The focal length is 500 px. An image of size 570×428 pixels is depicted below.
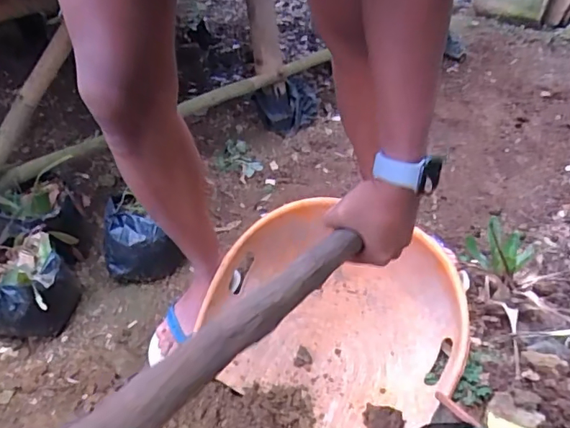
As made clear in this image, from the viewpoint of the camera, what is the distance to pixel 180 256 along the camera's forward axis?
999 millimetres

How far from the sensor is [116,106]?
561 mm

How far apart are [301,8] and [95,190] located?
1.39 m

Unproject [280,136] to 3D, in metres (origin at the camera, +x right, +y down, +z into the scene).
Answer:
(-0.013, -0.216, 1.393)

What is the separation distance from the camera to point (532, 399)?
72.3 cm

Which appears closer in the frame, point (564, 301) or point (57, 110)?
point (564, 301)

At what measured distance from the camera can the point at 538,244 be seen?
41.58 inches

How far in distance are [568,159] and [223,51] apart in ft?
3.91

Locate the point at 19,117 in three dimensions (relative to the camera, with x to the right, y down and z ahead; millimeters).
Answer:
(-509, -184, 952)

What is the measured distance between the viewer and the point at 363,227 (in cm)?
52.5

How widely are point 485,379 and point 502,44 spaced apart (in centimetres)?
144.0

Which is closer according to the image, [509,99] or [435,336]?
[435,336]

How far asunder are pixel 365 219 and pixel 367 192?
0.03m

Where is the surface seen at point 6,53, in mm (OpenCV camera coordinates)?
(-941, -542, 1676)

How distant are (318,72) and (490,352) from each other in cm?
110.7

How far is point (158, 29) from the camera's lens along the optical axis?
1.800ft

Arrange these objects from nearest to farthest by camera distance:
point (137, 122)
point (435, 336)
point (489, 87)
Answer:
point (137, 122), point (435, 336), point (489, 87)

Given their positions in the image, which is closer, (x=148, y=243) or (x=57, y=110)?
(x=148, y=243)

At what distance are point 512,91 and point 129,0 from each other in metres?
1.42

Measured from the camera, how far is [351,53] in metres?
0.73

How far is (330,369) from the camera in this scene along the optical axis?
0.84 meters

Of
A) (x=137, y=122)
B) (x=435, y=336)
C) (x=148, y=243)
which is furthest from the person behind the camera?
(x=148, y=243)

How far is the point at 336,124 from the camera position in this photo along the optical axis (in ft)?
4.71
